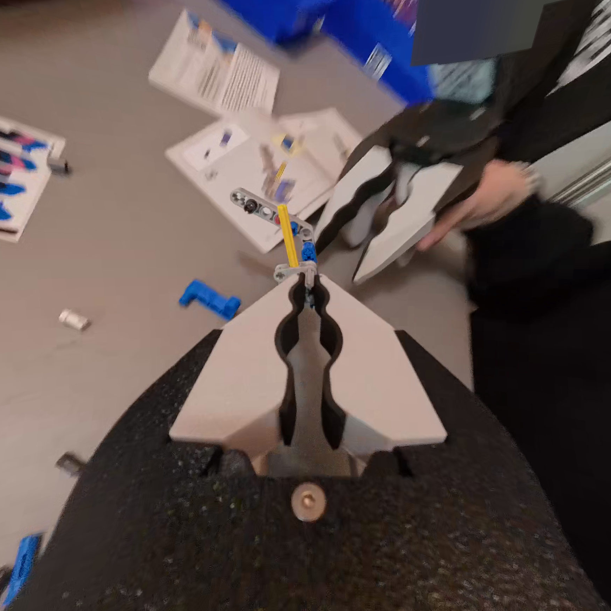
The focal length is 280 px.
**Question:** Which lies at a shorter distance from the camera: the spot at (x=519, y=596) or the spot at (x=219, y=350)?
[A] the spot at (x=219, y=350) [B] the spot at (x=519, y=596)
**Answer:** [B]

**Question:** how far past the spot at (x=489, y=377) is the spot at (x=329, y=85), depth-wise
[A] 26.1 cm [B] 15.3 cm
**Answer:** [B]

**Question:** what depth is the spot at (x=564, y=222) at
[A] 16.4 cm [B] 9.8 cm [C] 27.6 cm [D] 46.3 cm
**Answer:** [C]

**Question:** Compute the depth of the spot at (x=166, y=353) in camera coordinates.
[A] 9.1 cm [B] 15.0 cm [C] 40.7 cm [D] 24.7 cm
**Answer:** [B]

**Question:** Say the depth of the spot at (x=232, y=103).
[A] 27.4 cm [B] 54.8 cm
**Answer:** [A]

